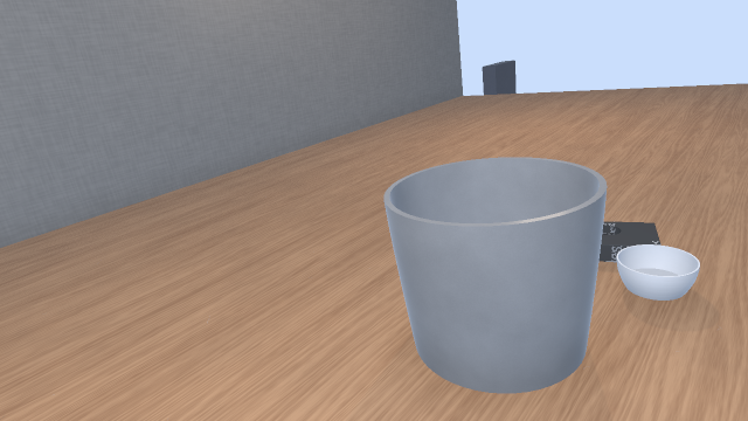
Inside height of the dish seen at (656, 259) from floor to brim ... 2.0 centimeters
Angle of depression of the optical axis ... 20 degrees
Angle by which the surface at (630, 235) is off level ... 0 degrees
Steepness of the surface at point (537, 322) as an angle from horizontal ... 85 degrees
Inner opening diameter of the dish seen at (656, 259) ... 5.4 centimeters
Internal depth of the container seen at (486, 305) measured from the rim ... 11.0 centimeters
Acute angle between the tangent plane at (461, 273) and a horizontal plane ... 86 degrees
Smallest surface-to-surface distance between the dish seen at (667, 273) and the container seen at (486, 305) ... 5.2 centimeters
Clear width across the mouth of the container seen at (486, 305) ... 13.2 centimeters
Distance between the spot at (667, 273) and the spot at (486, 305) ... 21.5 centimeters
